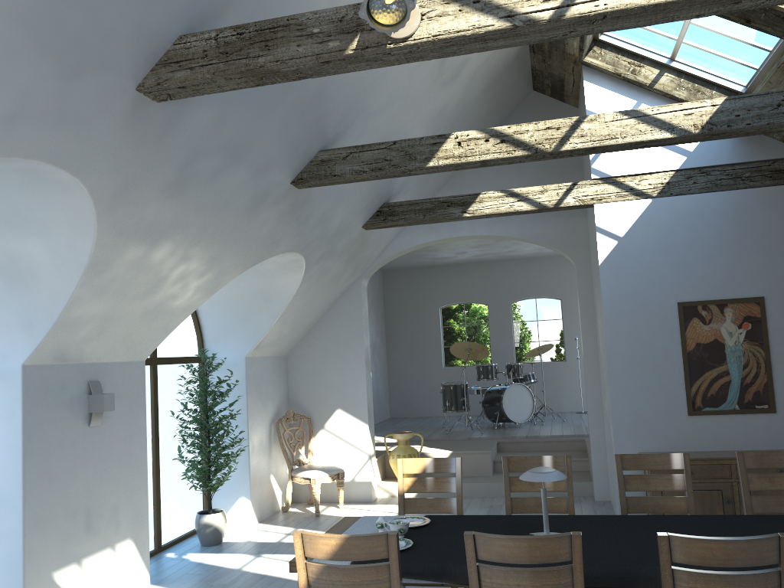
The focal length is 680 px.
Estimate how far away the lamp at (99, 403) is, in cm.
493.6
